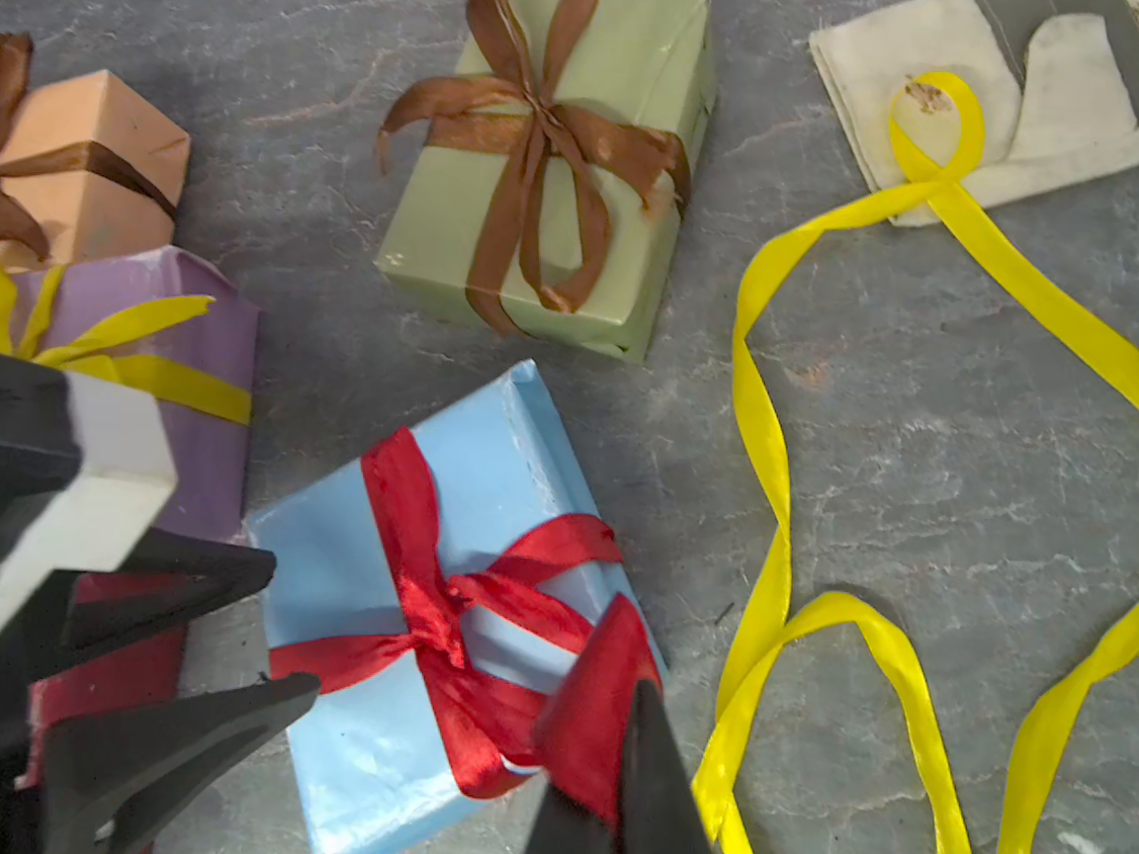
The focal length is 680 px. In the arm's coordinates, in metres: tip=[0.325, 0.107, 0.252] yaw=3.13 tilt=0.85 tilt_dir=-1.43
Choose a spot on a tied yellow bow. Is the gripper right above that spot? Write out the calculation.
Tied yellow bow: at (108, 333)
Going straight down, the gripper lands at: (701, 656)
Offset right in the picture ≈ -0.277 m
Offset up in the picture ≈ 0.134 m
Picture right, in the arm's axes = (cos(yaw), sin(yaw)) = (cos(3.13), sin(3.13)) = (-1.000, 0.012)
Picture up, in the arm's axes = (-sin(yaw), cos(yaw)) = (-0.012, -1.000)
Move = offset right × picture right + offset up × picture up = -0.277 × (-1.000, 0.012) + 0.134 × (-0.012, -1.000) = (0.275, -0.137) m
Goal = tip + move = (0.325, 0.107) + (0.275, -0.137) = (0.600, -0.030) m
Length of the move = √(0.275² + (-0.137)²) = 0.307 m
Lined up (within 0.02 m)? 0.307 ≥ 0.02, so no
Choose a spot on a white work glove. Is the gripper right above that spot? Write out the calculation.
White work glove: at (1106, 55)
Going straight down, the gripper lands at: (701, 656)
Offset right in the picture ≈ 0.229 m
Offset up in the picture ≈ 0.280 m
Picture right, in the arm's axes = (cos(yaw), sin(yaw)) = (cos(3.13), sin(3.13)) = (-1.000, 0.012)
Picture up, in the arm's axes = (-sin(yaw), cos(yaw)) = (-0.012, -1.000)
Move = offset right × picture right + offset up × picture up = 0.229 × (-1.000, 0.012) + 0.280 × (-0.012, -1.000) = (-0.232, -0.277) m
Goal = tip + move = (0.325, 0.107) + (-0.232, -0.277) = (0.093, -0.170) m
Length of the move = √((-0.232)² + (-0.277)²) = 0.361 m
Lined up (within 0.02 m)? 0.361 ≥ 0.02, so no
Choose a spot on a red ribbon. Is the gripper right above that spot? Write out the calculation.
Red ribbon: at (442, 622)
Going straight down, the gripper lands at: (701, 656)
Offset right in the picture ≈ -0.090 m
Offset up in the picture ≈ 0.012 m
Picture right, in the arm's axes = (cos(yaw), sin(yaw)) = (cos(3.13), sin(3.13)) = (-1.000, 0.012)
Picture up, in the arm's axes = (-sin(yaw), cos(yaw)) = (-0.012, -1.000)
Move = offset right × picture right + offset up × picture up = -0.090 × (-1.000, 0.012) + 0.012 × (-0.012, -1.000) = (0.090, -0.013) m
Goal = tip + move = (0.325, 0.107) + (0.090, -0.013) = (0.415, 0.094) m
Length of the move = √(0.090² + (-0.013)²) = 0.091 m
Lined up (within 0.02 m)? 0.091 ≥ 0.02, so no
